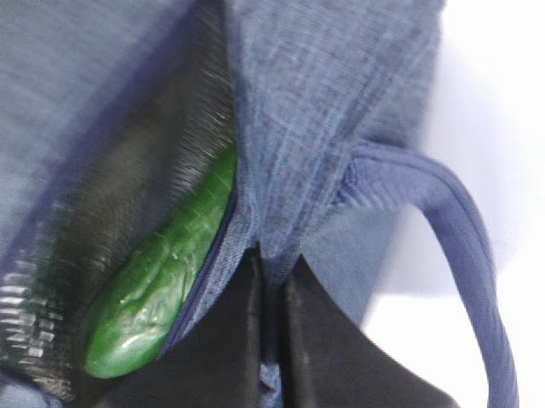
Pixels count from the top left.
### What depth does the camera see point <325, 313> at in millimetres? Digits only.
84

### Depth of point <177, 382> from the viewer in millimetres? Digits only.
61

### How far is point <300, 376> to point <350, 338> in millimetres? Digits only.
15

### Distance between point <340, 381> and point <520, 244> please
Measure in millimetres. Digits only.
122

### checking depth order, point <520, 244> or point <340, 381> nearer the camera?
point <340, 381>

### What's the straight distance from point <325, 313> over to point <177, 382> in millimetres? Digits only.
34

